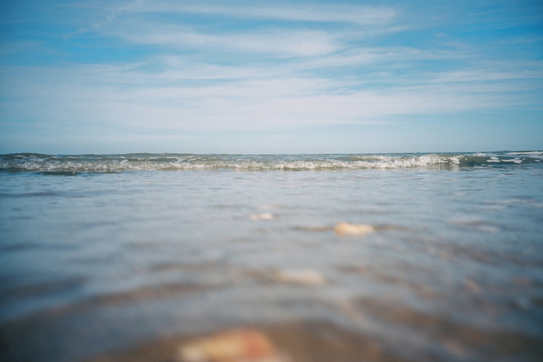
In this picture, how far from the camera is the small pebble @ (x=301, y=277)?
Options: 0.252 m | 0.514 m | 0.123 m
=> 0.252 m
